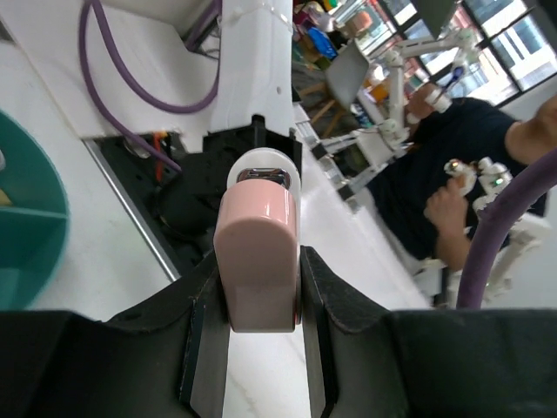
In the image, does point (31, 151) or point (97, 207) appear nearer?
point (31, 151)

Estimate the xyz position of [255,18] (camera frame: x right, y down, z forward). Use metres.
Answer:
(-0.021, -0.160, 0.277)

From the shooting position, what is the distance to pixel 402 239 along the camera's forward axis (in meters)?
1.087

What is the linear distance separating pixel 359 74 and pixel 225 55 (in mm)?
2747

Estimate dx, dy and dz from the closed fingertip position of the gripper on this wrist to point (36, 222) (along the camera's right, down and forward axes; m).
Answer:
(-0.116, -0.012, 0.019)

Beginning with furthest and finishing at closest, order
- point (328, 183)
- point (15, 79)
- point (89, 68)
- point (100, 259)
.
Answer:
point (328, 183) → point (89, 68) → point (15, 79) → point (100, 259)

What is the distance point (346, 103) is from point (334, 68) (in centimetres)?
37.1

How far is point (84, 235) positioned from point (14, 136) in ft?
0.374

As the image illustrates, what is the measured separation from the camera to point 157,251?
1.057 feet

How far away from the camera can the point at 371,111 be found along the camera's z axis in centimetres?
395.4

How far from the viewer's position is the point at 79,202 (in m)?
0.287

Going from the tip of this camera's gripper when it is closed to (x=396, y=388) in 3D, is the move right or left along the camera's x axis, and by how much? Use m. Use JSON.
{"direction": "right", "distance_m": 0.017}

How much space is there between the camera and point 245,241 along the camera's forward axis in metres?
0.089

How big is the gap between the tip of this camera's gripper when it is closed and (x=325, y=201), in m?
0.539

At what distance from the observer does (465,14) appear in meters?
3.686

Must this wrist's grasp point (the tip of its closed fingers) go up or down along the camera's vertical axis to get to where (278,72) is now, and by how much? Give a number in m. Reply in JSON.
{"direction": "up", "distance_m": 0.135}

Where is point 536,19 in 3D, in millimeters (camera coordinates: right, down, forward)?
(2530, -1923, 3347)

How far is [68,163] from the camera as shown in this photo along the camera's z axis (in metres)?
0.298

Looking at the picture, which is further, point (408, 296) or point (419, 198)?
point (419, 198)

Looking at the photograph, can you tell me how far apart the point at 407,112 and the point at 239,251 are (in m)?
0.996

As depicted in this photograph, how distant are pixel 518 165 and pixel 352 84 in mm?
2164

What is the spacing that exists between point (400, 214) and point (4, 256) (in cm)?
102.9

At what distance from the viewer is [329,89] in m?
3.073

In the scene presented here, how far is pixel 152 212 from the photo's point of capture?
33.3 cm

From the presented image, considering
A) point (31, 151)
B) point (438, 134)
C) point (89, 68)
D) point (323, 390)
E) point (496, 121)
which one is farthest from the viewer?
point (438, 134)

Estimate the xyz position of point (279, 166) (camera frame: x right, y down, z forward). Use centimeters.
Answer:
(0.0, -1.6, 11.9)
